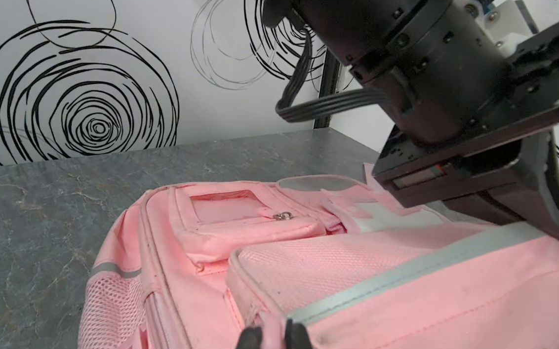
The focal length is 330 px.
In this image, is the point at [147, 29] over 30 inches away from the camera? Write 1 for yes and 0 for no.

0

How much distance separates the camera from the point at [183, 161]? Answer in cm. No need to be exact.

57

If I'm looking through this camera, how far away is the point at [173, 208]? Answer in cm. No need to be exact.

25

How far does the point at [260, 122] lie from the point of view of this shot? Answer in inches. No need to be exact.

31

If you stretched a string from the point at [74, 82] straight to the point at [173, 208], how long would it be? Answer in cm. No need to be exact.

43

